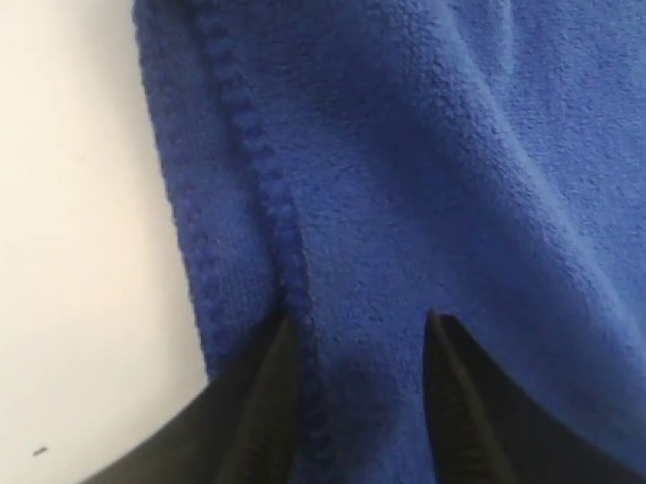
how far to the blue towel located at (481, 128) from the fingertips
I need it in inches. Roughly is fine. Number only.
2
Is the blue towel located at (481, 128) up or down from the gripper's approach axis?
up
